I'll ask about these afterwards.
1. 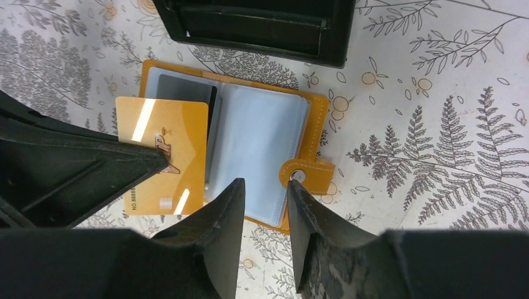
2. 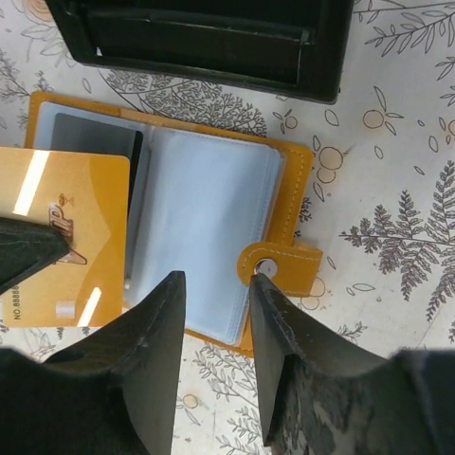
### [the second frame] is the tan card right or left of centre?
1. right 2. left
2

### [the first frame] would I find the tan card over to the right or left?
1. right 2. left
2

